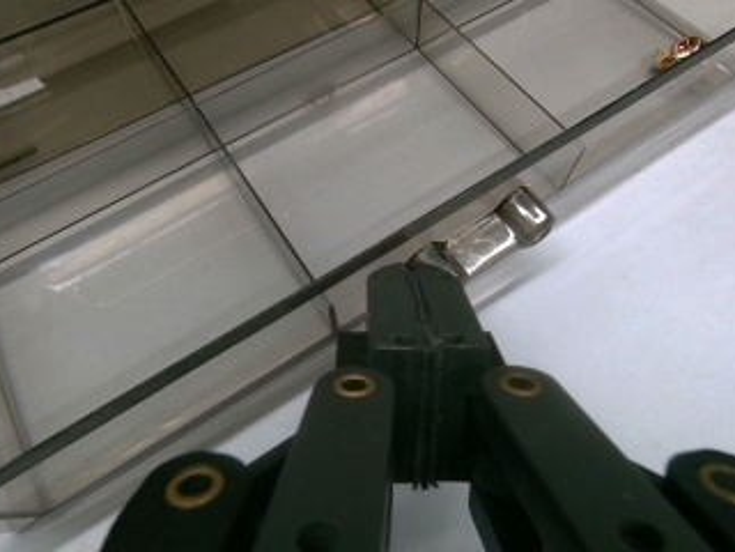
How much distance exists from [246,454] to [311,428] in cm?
5.1

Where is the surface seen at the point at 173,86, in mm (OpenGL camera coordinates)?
(-61, 60, -155)

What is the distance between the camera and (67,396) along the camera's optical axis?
0.12m

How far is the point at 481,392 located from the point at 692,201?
10.3 cm

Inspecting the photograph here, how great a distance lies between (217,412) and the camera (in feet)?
0.34

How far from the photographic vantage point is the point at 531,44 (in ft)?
0.53

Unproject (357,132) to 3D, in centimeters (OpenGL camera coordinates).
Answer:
(-0.3, 4.3, -14.8)

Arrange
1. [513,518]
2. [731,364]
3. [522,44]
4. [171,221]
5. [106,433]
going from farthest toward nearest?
[522,44]
[171,221]
[731,364]
[106,433]
[513,518]

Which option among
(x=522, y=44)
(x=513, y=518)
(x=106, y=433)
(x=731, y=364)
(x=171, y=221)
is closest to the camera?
(x=513, y=518)

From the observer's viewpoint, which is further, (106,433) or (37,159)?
(37,159)

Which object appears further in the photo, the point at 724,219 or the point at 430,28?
the point at 430,28

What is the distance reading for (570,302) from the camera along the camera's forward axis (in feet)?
0.40

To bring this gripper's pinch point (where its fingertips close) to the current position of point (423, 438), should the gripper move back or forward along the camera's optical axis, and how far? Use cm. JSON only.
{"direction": "back", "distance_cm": 3.9}

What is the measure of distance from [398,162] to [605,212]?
57mm

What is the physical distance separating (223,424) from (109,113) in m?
0.11

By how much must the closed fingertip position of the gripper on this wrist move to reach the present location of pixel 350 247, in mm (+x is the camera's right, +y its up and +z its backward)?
(-12, 15, -18)

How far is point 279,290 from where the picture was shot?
12.6cm

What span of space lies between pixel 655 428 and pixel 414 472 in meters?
0.07

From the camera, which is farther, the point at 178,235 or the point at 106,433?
the point at 178,235

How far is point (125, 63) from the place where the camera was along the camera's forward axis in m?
0.16

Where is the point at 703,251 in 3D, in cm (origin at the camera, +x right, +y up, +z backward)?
(8.5, 0.6, -12.8)

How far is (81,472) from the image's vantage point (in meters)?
0.10

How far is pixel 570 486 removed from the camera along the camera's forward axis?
0.05 m

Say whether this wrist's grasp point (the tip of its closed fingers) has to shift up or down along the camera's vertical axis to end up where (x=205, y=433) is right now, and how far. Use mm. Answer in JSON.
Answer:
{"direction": "down", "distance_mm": 24}

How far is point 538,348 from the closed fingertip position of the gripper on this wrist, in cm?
3.5

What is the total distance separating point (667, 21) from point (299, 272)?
0.15 m

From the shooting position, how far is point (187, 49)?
0.16 m
